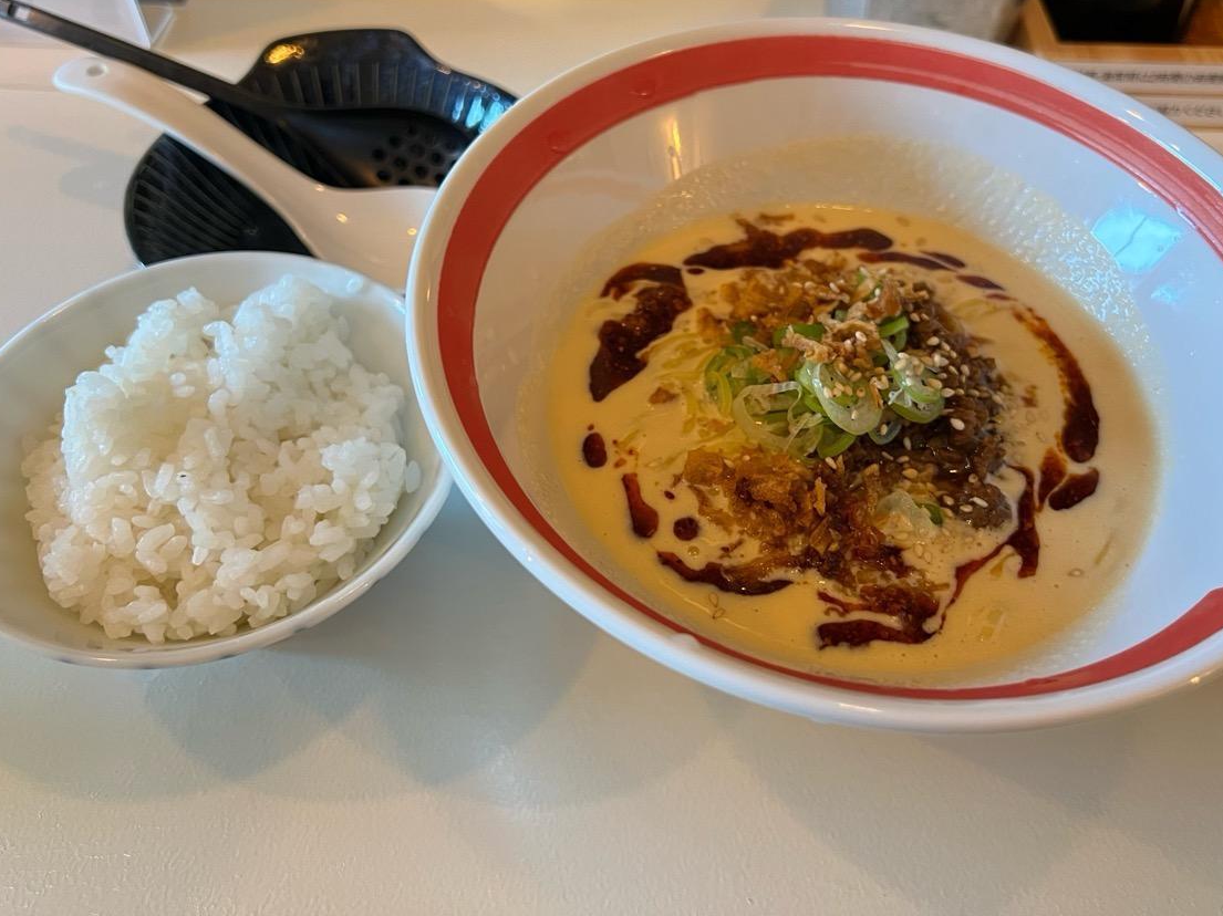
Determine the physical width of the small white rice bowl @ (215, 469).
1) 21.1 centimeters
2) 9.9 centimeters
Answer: 2) 9.9 centimeters
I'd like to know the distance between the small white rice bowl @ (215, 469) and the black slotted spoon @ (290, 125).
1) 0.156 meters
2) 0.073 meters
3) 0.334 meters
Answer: 1) 0.156 meters
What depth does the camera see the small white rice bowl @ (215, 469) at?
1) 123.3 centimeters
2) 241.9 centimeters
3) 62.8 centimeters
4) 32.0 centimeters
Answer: 4) 32.0 centimeters
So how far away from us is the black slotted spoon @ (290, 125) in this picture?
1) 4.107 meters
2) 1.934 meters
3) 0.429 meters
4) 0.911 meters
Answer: 3) 0.429 meters
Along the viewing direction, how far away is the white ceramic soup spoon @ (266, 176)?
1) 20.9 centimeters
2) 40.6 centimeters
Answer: 2) 40.6 centimeters
